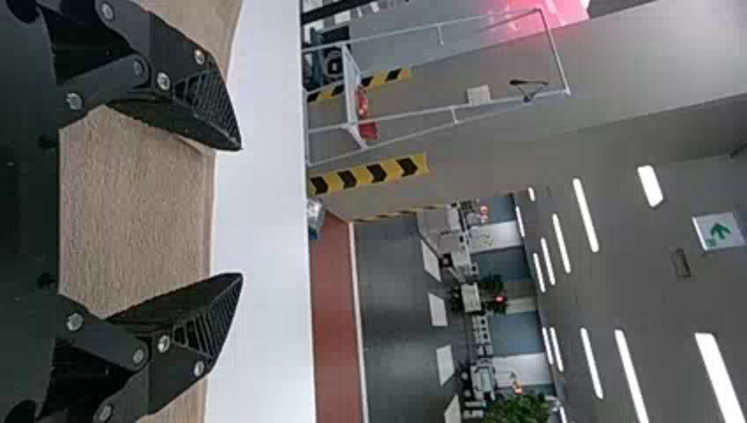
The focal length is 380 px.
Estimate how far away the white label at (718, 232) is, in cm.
248.2
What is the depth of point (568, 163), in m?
2.400
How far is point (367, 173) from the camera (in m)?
2.342
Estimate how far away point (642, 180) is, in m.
3.802
